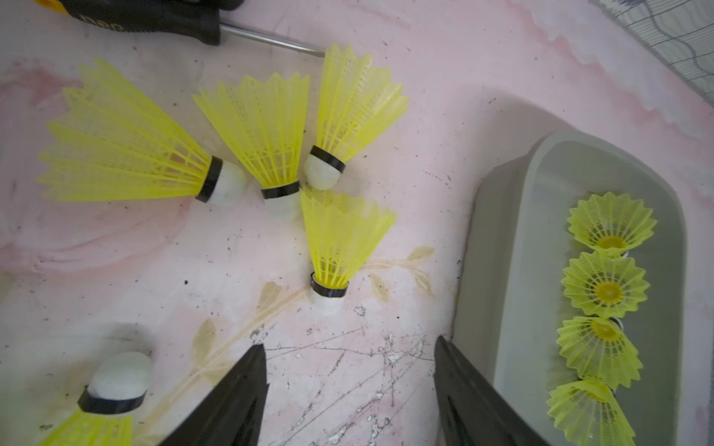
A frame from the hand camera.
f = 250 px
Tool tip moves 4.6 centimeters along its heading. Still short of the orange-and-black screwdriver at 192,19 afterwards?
Yes
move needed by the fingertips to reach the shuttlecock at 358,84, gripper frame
0.4 centimeters right, 8.7 centimeters up and 10.0 centimeters forward in the gripper frame.
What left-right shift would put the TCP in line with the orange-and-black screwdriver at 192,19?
9.2 centimeters left to line up with the orange-and-black screwdriver at 192,19.
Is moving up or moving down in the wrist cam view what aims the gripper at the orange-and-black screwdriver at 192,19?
Move up in the image.
